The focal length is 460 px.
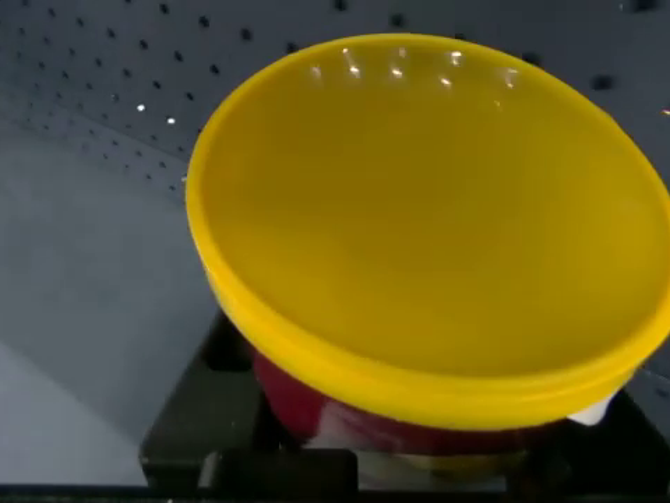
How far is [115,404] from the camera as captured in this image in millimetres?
271

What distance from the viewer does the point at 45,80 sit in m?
0.366

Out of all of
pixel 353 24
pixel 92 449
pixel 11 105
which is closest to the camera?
pixel 353 24

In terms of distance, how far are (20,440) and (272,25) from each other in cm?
25.8

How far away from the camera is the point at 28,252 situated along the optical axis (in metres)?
0.342

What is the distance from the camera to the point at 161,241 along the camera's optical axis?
348 millimetres

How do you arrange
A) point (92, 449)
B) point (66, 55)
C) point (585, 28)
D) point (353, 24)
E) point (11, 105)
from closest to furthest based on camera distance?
point (585, 28), point (353, 24), point (92, 449), point (66, 55), point (11, 105)

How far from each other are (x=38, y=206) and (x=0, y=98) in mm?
133

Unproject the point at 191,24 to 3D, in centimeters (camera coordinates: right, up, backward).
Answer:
(-7.5, 12.0, -24.5)

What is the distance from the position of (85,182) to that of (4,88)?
0.390 feet

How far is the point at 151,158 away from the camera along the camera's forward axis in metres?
0.358

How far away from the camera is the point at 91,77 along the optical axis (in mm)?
333

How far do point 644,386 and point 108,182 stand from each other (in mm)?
405

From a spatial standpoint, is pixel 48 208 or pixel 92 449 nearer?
pixel 92 449

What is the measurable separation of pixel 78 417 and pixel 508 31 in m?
0.290

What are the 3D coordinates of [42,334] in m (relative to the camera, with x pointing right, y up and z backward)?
(-0.187, -0.053, -0.300)

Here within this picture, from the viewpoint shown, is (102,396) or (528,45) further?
(102,396)

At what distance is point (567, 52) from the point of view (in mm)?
160

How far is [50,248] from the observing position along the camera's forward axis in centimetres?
34.4

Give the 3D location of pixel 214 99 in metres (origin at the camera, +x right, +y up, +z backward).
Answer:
(-0.071, 0.090, -0.276)

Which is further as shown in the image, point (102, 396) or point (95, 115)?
point (95, 115)

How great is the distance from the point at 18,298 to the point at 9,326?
2.2 centimetres

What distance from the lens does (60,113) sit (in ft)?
1.270
